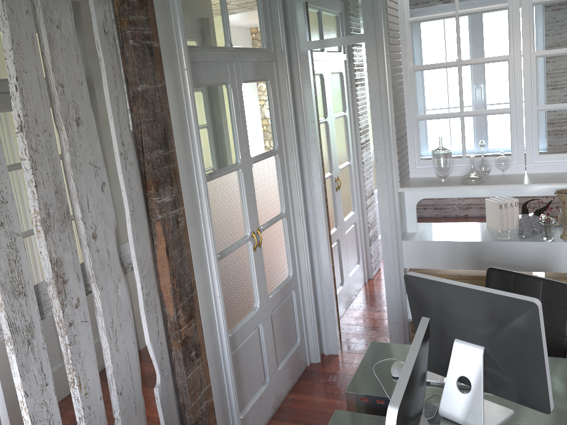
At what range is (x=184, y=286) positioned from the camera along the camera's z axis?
2.41 metres

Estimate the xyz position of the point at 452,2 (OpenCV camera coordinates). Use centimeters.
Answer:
(107, -133, 339)

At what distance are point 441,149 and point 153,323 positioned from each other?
2.11 m

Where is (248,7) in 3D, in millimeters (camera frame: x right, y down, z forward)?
(-204, -1192, 3111)

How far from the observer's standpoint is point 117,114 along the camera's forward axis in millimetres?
2071

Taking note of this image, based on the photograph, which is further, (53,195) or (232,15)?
(232,15)

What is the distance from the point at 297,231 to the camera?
144 inches

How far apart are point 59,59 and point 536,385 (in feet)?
6.18

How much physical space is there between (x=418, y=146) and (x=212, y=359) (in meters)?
2.00

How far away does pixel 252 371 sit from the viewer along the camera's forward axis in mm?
3110

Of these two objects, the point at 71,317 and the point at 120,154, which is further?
the point at 120,154

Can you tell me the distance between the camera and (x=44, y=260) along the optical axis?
1770mm

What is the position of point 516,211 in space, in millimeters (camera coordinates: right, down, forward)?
(1491, -9, 3494)

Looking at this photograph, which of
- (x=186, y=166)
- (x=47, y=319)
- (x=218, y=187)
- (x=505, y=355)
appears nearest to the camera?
(x=505, y=355)

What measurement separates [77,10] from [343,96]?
7.32 feet

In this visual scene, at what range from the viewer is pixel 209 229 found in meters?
2.55

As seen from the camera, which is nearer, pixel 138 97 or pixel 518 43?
pixel 138 97

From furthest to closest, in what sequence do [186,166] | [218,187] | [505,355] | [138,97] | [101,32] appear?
[218,187]
[186,166]
[138,97]
[101,32]
[505,355]

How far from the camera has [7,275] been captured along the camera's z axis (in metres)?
1.63

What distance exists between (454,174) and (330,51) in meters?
1.53

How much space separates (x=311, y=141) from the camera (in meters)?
3.61

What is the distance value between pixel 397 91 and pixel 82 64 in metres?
2.11

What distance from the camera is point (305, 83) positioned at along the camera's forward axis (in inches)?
139
